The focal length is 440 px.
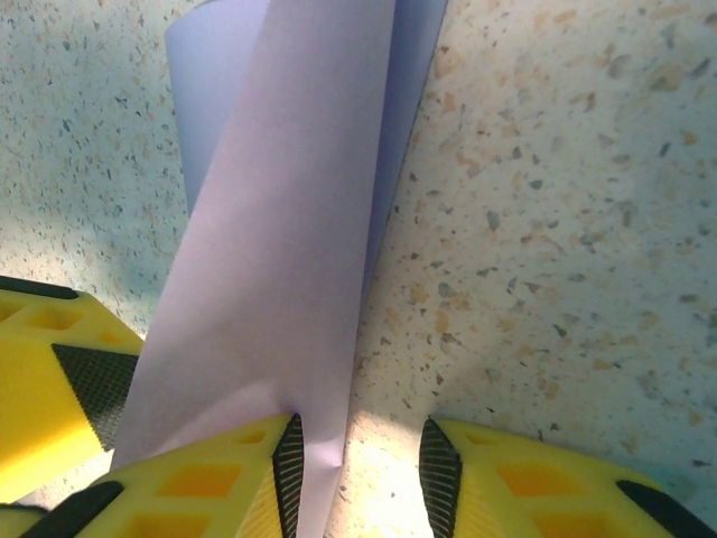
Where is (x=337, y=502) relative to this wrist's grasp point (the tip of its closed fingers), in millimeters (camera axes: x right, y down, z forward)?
(-7, 26, 22)

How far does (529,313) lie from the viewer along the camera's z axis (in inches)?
2.89

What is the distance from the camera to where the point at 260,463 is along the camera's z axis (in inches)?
2.74

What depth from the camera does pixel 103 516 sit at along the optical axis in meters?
0.057

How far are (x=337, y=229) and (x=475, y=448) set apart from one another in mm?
46

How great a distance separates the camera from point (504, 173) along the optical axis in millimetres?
70

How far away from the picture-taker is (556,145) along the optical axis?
6.5cm

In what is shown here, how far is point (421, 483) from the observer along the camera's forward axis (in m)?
0.098

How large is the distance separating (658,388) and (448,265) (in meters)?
0.037

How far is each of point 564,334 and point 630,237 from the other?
0.060ft

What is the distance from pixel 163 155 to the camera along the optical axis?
0.404ft

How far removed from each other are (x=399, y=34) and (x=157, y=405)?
9.0cm

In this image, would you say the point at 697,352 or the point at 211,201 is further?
the point at 211,201

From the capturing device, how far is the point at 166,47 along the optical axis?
0.109 m

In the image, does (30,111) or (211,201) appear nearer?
(211,201)

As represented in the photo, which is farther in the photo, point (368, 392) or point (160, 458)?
point (368, 392)

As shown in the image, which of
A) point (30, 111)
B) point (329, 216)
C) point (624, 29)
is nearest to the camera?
point (624, 29)

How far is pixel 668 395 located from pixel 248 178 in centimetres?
7.8

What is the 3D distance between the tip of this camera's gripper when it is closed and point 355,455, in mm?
17

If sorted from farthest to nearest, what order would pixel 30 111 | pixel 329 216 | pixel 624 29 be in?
1. pixel 30 111
2. pixel 329 216
3. pixel 624 29

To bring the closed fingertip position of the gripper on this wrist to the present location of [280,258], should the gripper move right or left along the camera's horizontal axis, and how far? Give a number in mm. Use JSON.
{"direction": "left", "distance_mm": 17}

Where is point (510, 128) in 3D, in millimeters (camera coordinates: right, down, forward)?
(23, -23, 68)

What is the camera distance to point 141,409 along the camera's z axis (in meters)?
0.097

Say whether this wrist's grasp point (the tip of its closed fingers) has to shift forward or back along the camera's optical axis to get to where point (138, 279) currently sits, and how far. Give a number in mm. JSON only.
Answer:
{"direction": "forward", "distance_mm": 56}

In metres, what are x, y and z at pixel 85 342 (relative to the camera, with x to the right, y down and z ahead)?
(-0.060, 0.015, 0.095)

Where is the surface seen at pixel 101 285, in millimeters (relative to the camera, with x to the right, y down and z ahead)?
(-99, 4, 167)

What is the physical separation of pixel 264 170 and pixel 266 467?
0.051 meters
